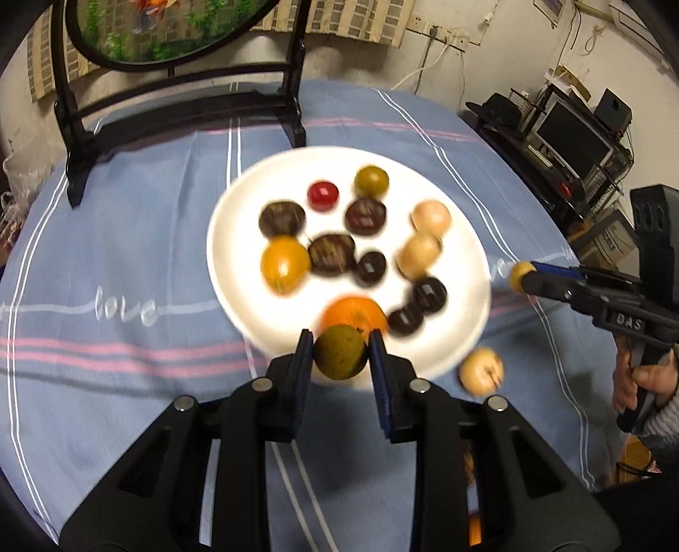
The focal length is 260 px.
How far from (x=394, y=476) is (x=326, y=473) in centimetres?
5.1

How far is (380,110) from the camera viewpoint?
1.376 ft

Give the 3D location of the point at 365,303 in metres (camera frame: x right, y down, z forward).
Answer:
(0.017, 0.022, 0.167)

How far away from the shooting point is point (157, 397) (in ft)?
0.439

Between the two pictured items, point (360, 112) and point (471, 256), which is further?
point (360, 112)

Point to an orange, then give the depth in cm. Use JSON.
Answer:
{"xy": [354, 312], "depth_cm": 16.1}

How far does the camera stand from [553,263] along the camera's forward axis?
0.968 feet

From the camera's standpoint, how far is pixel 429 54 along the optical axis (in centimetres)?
78.6

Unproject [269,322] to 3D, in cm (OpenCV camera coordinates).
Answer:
(-5.0, 3.8, 18.2)

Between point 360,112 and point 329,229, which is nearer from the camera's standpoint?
point 329,229

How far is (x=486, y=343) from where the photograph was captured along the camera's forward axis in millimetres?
218

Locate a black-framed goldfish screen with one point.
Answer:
[169,35]

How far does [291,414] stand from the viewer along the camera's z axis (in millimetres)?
70

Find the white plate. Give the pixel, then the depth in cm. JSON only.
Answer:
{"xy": [238, 238], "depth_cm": 21.2}

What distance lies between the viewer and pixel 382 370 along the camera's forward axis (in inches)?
3.54

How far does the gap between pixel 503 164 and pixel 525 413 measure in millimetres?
472

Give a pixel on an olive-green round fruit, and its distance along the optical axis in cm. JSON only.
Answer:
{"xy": [340, 359], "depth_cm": 11.5}

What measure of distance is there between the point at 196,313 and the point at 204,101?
0.290m

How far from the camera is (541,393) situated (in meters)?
0.194

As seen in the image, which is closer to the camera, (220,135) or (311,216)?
(311,216)

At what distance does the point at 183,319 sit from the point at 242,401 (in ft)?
0.468

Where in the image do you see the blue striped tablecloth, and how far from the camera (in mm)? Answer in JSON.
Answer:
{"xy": [127, 263], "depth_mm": 183}
